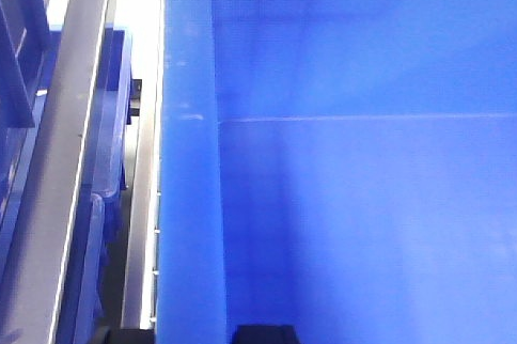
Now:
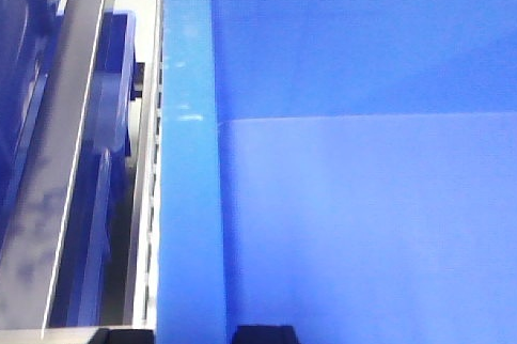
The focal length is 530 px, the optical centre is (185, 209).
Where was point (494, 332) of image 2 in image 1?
[484, 312]
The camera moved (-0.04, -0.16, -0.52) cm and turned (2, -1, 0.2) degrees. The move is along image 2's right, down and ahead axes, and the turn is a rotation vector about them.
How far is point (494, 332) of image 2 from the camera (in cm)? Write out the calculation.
Match in image 1: (484, 312)
Lens distortion: small
With the camera's turn undone = (484, 312) rotated by (-2, 1, -0.2) degrees = (499, 331)
Parallax in x = 499 - 494 = 5 px, too small to triangulate
Depth by eye: about 27.6 cm
